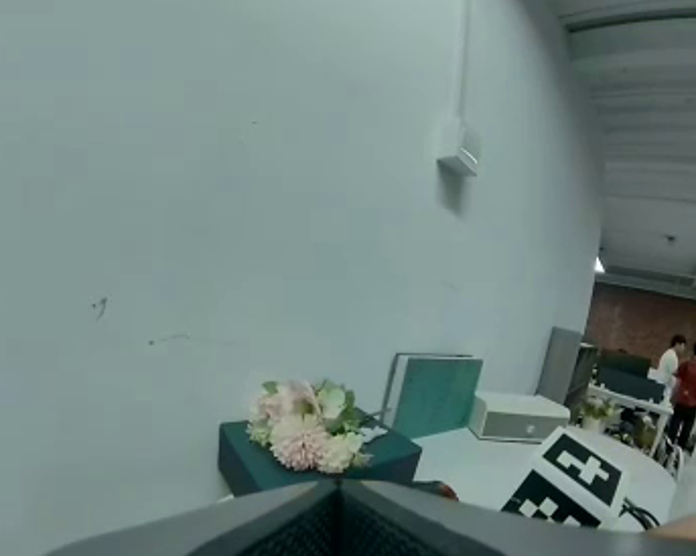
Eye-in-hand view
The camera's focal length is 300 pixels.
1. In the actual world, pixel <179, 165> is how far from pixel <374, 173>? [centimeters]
28.7 cm
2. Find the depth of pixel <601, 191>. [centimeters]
183.6 cm
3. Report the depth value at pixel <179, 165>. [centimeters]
31.4 cm
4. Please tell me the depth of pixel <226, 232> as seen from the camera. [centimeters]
35.2 cm
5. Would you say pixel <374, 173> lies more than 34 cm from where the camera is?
yes
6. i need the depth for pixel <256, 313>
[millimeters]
380 mm
